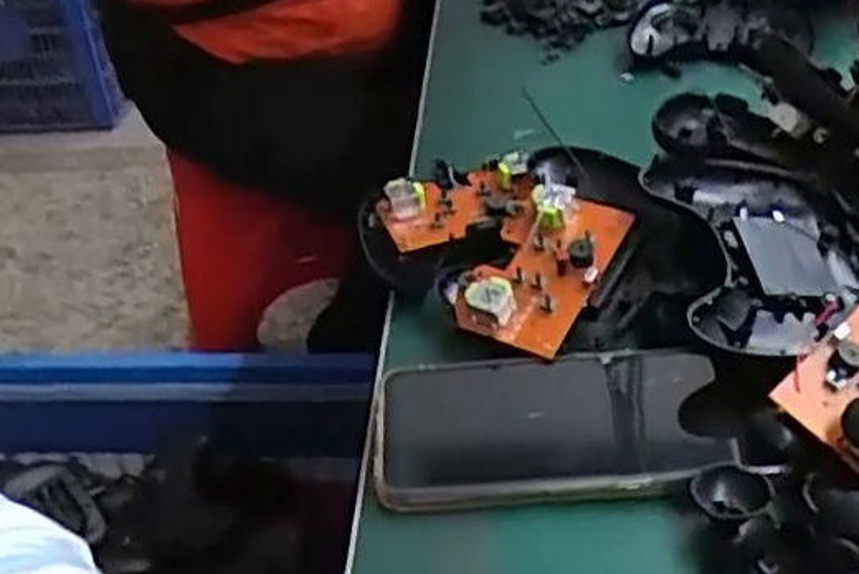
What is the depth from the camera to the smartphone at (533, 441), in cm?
41.7
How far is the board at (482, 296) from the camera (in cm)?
50.1
